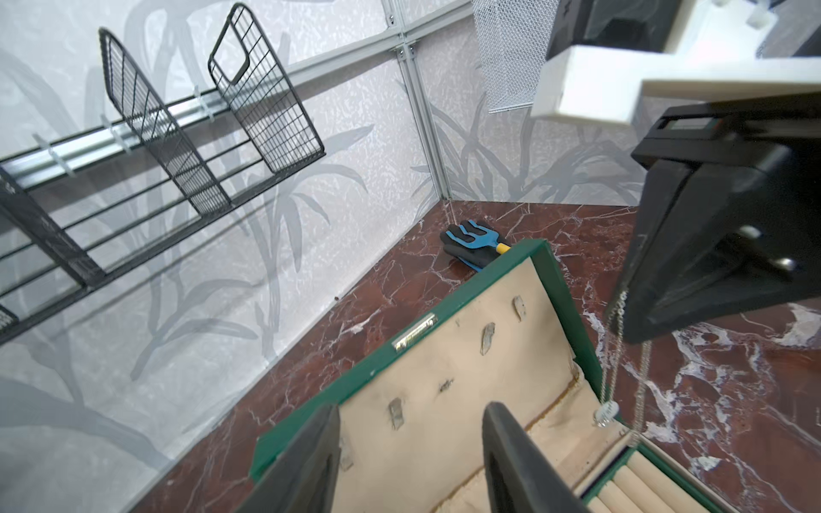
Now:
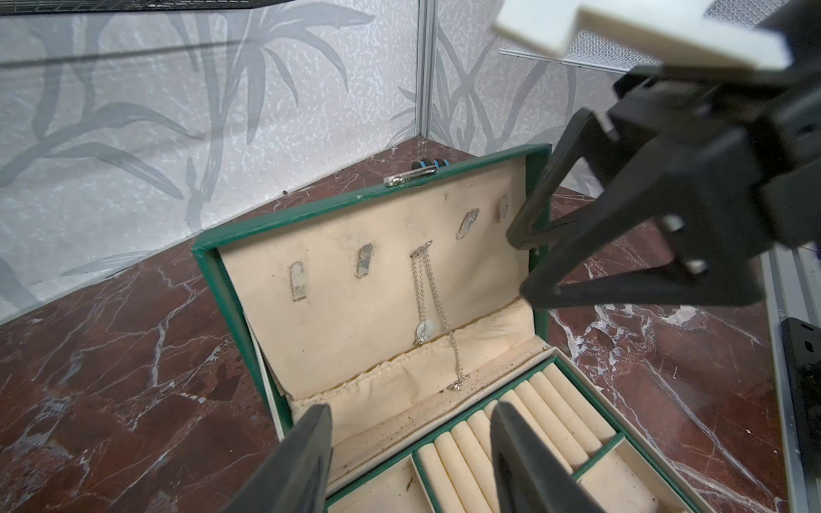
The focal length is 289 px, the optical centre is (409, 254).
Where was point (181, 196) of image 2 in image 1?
[256, 335]
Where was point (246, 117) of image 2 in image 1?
[291, 251]
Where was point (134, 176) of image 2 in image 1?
[219, 335]
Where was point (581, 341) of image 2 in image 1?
[673, 397]
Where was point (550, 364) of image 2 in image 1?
[634, 453]
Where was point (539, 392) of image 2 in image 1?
[628, 494]
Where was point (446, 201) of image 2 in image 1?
[460, 327]
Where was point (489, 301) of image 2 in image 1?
[539, 398]
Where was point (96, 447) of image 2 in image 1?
out of view
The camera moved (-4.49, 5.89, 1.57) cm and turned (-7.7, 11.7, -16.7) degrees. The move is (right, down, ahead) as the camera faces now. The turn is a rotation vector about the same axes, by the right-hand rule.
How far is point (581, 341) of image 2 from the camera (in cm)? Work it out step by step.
Same point in image 1: (673, 397)
Lens distortion: small, but non-square pixels can throw off triangulation
Depth by eye ≈ 34.1 cm
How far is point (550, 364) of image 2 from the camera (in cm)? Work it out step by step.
Same point in image 1: (634, 453)
Lens distortion: small, but non-square pixels can throw off triangulation
Depth by eye ≈ 25.8 cm
